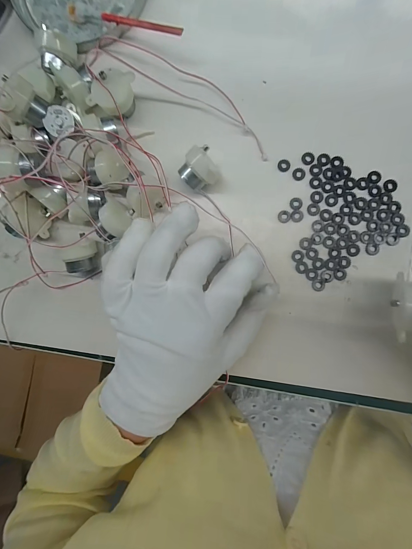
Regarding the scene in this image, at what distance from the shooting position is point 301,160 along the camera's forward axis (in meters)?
0.219

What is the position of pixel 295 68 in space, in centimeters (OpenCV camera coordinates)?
(7.9, -18.2, 22.2)

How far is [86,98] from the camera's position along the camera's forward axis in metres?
0.212

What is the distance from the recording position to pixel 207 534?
0.156 metres

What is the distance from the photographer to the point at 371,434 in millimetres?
220

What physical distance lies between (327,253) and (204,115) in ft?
0.531

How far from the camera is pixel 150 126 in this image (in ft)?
0.764

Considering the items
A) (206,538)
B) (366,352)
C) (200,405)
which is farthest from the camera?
(200,405)

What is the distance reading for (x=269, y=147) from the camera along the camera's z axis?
0.730ft

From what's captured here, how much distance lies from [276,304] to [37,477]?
0.966 ft

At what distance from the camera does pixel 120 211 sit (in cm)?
22.3

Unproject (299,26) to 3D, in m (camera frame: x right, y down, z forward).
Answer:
(0.081, -0.215, 0.219)

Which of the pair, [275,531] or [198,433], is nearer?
[275,531]

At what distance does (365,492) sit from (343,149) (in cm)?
25.5

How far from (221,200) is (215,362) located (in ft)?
0.445

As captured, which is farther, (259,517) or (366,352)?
(366,352)

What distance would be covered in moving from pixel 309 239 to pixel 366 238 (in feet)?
0.151

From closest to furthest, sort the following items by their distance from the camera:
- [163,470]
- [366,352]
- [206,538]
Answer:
[206,538]
[163,470]
[366,352]

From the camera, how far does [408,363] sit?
210mm

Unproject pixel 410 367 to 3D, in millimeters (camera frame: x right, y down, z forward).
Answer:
(167, 75, 211)

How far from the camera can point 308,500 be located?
170mm

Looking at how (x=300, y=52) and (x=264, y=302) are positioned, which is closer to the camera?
(x=264, y=302)
